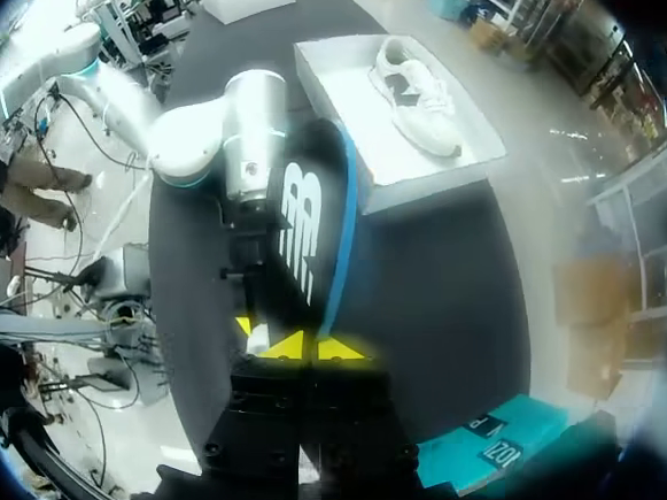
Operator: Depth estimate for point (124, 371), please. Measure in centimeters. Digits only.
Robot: 67.3
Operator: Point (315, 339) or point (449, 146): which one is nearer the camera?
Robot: point (315, 339)
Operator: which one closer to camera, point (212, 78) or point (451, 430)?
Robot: point (451, 430)
